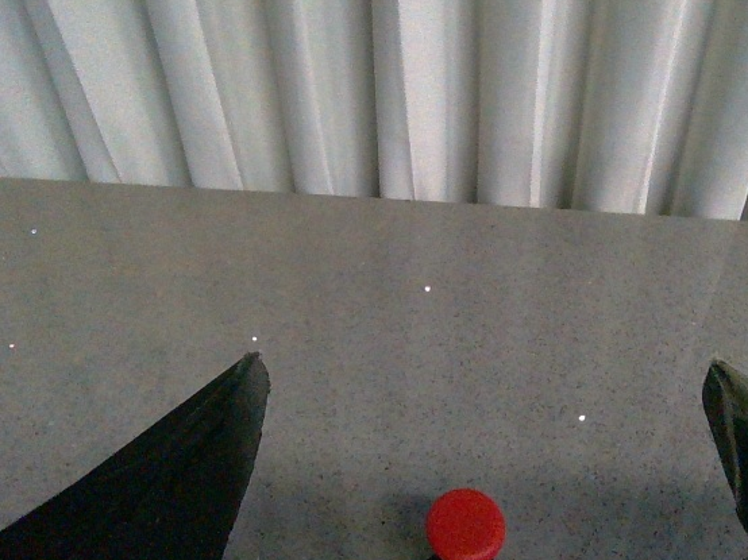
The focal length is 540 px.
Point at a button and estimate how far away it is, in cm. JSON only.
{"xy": [466, 528], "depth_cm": 25.1}
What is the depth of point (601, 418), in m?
0.40
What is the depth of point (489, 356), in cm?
45.5
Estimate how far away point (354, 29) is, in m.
0.64
